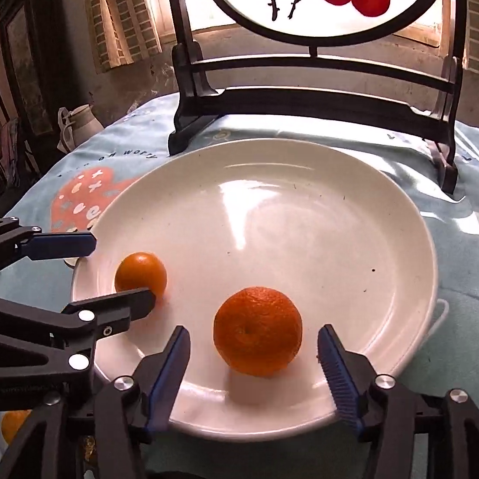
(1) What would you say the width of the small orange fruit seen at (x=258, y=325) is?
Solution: 4.2 cm.
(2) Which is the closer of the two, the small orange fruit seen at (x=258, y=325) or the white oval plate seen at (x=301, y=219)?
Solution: The small orange fruit.
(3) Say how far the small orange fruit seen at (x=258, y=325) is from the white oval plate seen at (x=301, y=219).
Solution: 11.6 cm.
